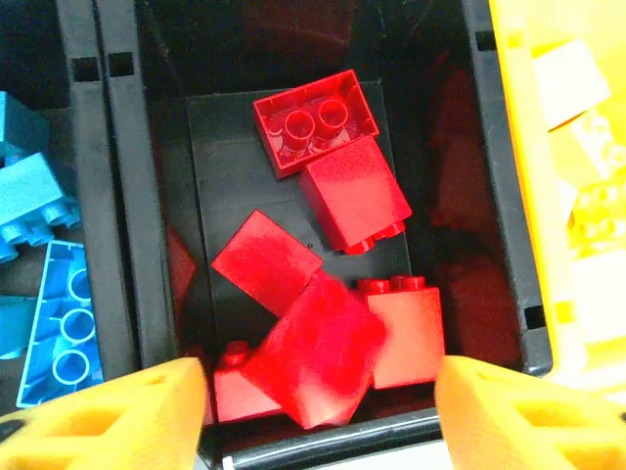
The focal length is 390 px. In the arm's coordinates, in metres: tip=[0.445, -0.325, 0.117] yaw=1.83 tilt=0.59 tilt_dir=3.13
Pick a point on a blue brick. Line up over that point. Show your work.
Blue brick: pixel (16, 308)
Going straight down, the gripper lands at: (309, 362)
Offset right in the image ≈ -0.105 m
Offset up in the image ≈ 0.014 m
Image right, in the arm's axes = (cos(yaw), sin(yaw)) = (cos(1.83), sin(1.83)) = (-0.256, 0.967)
Image up, in the arm's axes = (-sin(yaw), cos(yaw)) = (-0.967, -0.256)
Move = offset right × image right + offset up × image up = -0.105 × (-0.256, 0.967) + 0.014 × (-0.967, -0.256) = (0.013, -0.105) m
Goal = tip + move = (0.445, -0.325) + (0.013, -0.105) = (0.458, -0.430) m
Distance to move = √(0.013² + (-0.105)²) = 0.106 m
Lined up before moving (within 0.02 m)? 0.106 ≥ 0.02, so no
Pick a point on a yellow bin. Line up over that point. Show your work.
Yellow bin: pixel (570, 165)
Going straight down, the gripper lands at: (309, 362)
Offset right in the image ≈ 0.135 m
Offset up in the image ≈ 0.076 m
Image right, in the arm's axes = (cos(yaw), sin(yaw)) = (cos(1.83), sin(1.83)) = (-0.256, 0.967)
Image up, in the arm's axes = (-sin(yaw), cos(yaw)) = (-0.967, -0.256)
Move = offset right × image right + offset up × image up = 0.135 × (-0.256, 0.967) + 0.076 × (-0.967, -0.256) = (-0.108, 0.111) m
Goal = tip + move = (0.445, -0.325) + (-0.108, 0.111) = (0.337, -0.214) m
Distance to move = √((-0.108)² + 0.111²) = 0.155 m
Lined up before moving (within 0.02 m)? 0.155 ≥ 0.02, so no
